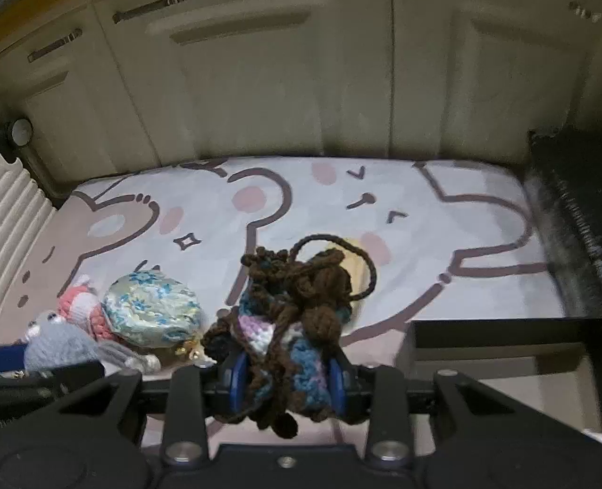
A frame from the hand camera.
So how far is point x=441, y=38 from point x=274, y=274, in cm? About 35.3 centimetres, straight-line.
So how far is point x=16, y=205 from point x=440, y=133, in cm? About 65.5 centimetres, straight-line.
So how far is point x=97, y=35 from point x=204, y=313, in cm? About 38.2 centimetres, straight-line.
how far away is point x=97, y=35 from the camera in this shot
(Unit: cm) Looks like 34.0 centimetres.
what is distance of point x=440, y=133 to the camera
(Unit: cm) I'd estimate 42.9 centimetres.
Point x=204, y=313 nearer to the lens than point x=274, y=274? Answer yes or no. no
